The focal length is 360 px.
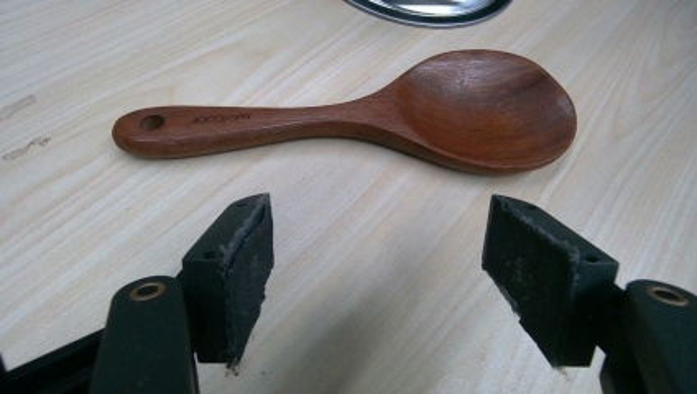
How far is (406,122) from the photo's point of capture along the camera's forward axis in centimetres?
16.5

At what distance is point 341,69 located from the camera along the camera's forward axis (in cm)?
19.5

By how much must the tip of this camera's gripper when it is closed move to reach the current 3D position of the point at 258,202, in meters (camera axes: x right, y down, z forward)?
(-0.033, -0.006, -0.021)

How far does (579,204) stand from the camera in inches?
6.65

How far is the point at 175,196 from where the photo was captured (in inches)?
5.95

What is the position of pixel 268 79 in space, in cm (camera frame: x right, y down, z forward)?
(-4.2, -6.2, 18.7)

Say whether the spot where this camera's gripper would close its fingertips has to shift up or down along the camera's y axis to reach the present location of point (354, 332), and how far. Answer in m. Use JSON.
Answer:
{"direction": "down", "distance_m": 0.043}

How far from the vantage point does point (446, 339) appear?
0.14 meters

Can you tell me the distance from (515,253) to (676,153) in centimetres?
17.5

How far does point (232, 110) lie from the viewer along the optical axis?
15.8cm

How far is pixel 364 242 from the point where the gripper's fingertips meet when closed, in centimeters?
3.8

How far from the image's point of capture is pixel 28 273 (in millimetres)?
132

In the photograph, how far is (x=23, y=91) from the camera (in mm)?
169

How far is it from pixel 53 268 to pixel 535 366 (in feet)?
0.61

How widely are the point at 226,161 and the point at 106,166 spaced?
0.167 feet

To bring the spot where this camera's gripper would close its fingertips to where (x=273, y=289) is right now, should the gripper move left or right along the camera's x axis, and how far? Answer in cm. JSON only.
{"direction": "left", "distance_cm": 3.8}

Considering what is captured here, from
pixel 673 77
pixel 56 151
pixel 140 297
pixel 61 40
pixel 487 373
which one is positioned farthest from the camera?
pixel 673 77

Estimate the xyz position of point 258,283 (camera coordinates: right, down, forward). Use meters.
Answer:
(-0.022, 0.021, 0.086)

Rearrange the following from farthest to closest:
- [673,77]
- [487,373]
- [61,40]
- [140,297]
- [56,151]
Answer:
[673,77] → [61,40] → [56,151] → [487,373] → [140,297]

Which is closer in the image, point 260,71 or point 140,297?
point 140,297

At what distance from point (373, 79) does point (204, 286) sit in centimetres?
15.6

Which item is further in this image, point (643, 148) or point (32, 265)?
point (643, 148)

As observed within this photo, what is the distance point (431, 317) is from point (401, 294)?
0.01 metres

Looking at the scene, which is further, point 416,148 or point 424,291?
point 416,148

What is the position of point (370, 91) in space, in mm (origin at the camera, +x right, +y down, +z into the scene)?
(12, -57, 190)

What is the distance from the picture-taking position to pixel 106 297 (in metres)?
0.13

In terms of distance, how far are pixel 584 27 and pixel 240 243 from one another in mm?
270
